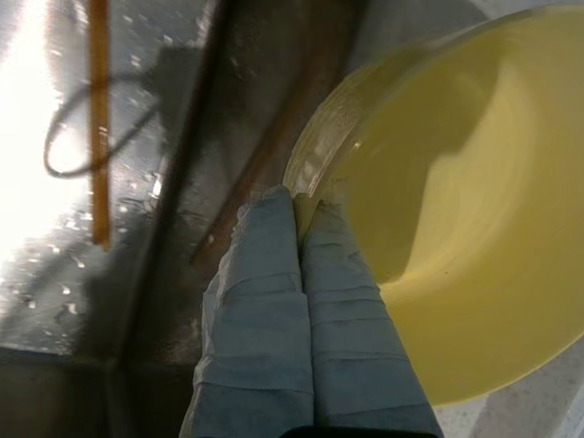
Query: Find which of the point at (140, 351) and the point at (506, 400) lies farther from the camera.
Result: point at (140, 351)
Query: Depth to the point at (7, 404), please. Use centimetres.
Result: 34.9
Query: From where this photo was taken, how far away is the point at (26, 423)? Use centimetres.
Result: 34.5
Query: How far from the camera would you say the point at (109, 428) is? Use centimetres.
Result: 36.6
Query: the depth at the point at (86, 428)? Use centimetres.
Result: 36.1
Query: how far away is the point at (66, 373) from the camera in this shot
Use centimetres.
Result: 39.3
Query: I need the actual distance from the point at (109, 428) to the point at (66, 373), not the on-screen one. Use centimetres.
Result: 6.7
